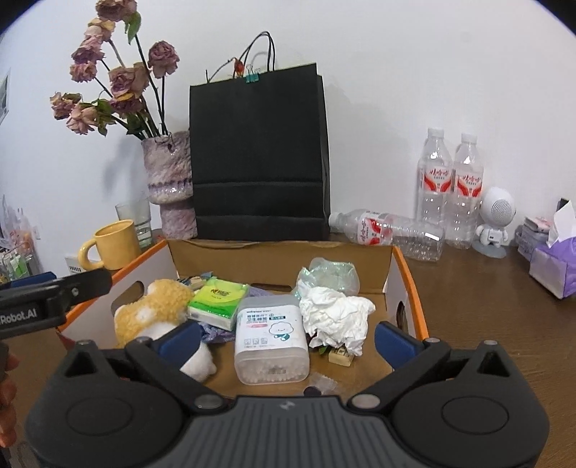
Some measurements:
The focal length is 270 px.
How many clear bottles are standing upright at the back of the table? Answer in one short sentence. Two clear bottles are standing upright.
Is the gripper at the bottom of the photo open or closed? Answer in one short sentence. The gripper is open.
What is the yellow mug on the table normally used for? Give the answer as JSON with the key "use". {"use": "holding drinks"}
Which one is deeper in the image, the surface at column 383, row 95 or the box located at column 406, row 282? The surface at column 383, row 95.
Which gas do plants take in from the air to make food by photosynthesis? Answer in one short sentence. Plants take in carbon dioxide.
Which sits further from the lens, the surface at column 125, row 279 or the spot located at column 319, row 385? The surface at column 125, row 279.
